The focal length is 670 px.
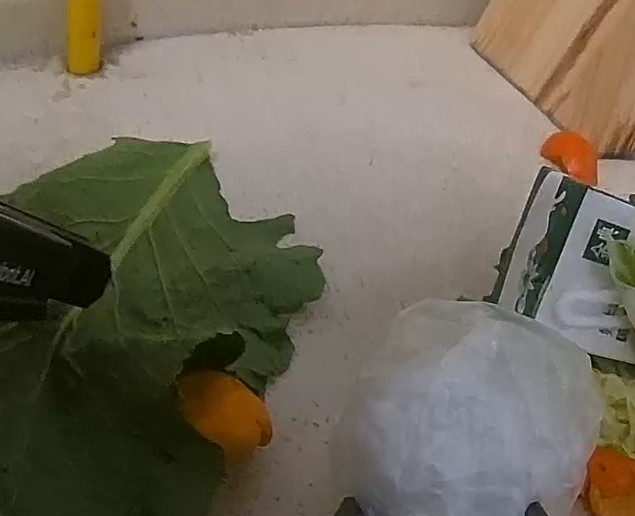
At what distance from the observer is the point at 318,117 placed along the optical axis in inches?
14.05

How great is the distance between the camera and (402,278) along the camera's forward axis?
0.268 metres

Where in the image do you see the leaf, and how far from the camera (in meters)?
(108,331), 0.206 meters

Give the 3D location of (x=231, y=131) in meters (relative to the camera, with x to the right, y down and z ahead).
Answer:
(-0.044, -0.063, 0.329)

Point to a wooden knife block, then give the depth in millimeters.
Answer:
[618, 27], 358 millimeters

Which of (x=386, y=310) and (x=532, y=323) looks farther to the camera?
(x=386, y=310)

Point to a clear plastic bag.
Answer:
(475,411)

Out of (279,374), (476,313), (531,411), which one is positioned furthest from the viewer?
(279,374)

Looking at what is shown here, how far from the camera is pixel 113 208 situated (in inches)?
10.32

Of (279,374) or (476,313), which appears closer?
(476,313)

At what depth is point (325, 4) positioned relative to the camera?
451 mm

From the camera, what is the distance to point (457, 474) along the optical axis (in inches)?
4.74

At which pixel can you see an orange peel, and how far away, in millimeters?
[226, 416], 181 millimeters

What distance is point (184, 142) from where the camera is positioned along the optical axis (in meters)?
0.316

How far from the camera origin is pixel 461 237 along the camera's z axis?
0.977 feet

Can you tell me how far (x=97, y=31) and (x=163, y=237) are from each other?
163 mm

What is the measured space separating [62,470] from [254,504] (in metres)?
0.057

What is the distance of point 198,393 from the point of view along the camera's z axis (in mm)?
186

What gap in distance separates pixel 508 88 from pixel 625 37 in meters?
0.103

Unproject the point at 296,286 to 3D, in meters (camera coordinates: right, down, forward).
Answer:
(-0.008, 0.010, 0.242)

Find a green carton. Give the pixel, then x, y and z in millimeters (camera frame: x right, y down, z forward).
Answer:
(582, 268), at (84, 2, 202)

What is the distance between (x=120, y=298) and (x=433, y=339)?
12.2cm
